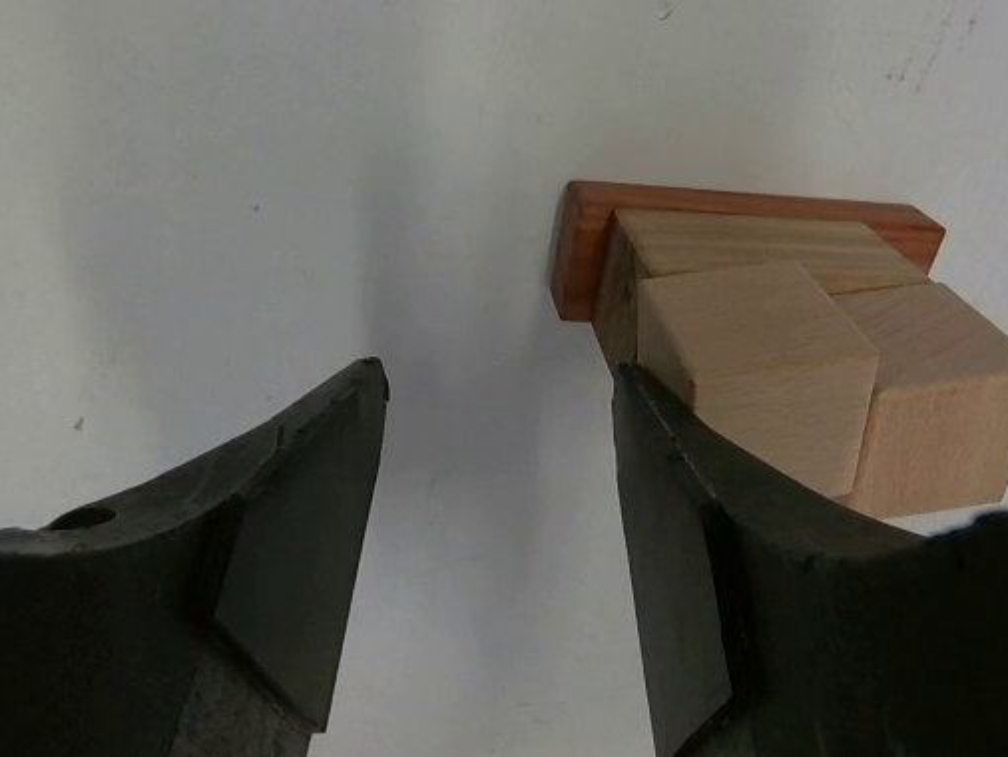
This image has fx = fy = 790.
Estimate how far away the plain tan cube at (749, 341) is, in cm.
12.9
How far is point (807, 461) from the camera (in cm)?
12.5
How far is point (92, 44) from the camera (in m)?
0.150
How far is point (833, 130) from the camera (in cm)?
18.1
